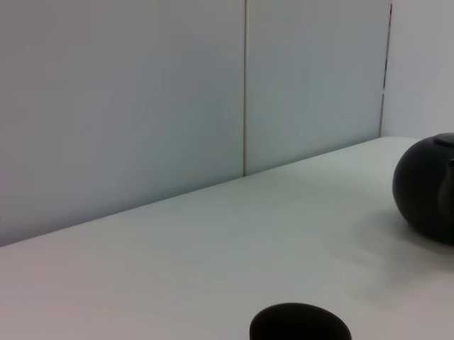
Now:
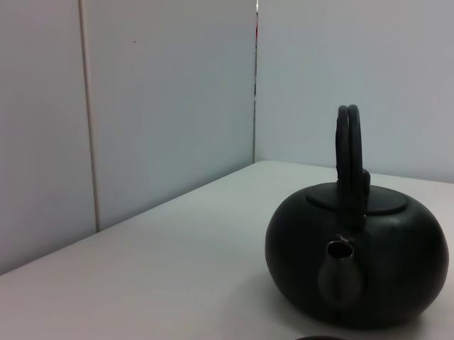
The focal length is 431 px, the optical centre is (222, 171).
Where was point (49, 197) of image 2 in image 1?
[214, 142]
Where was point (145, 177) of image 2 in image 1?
[283, 137]
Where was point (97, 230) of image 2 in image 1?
[244, 175]
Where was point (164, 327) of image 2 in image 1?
[306, 234]
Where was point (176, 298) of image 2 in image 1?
[314, 219]
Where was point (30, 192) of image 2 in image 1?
[202, 136]
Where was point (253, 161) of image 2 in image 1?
[380, 136]
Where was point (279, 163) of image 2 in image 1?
[406, 138]
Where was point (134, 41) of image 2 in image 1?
[284, 19]
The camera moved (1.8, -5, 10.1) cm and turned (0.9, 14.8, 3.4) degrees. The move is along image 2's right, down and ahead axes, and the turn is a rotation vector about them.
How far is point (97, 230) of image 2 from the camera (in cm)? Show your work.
Same point in image 1: (244, 175)
Lens distortion: small
With the camera's turn undone = (244, 175) rotated by (-0.9, -14.8, -3.4) degrees = (132, 184)
Disparity in y = 184 - 230 = -46 px
Pixels from centre = 184 - 171 = 13 px
Depth = (focal length * move down - pixels from centre * move ahead) / disparity = (431 * (-5) - 13 * 10.1) / (-46) = (-2155 - 131.3) / (-46) = -2286.3 / (-46) = 49.7 cm
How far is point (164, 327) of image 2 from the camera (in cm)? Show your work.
Same point in image 1: (306, 234)
Lens distortion: small
With the camera's turn undone = (306, 234) rotated by (-0.9, -14.8, -3.4) degrees = (197, 238)
Disparity in y = 238 - 327 = -89 px
Pixels from centre = 238 - 171 = 67 px
Depth = (focal length * move down - pixels from centre * move ahead) / disparity = (431 * (-5) - 67 * 10.1) / (-89) = (-2155 - 676.7) / (-89) = -2831.7 / (-89) = 31.8 cm
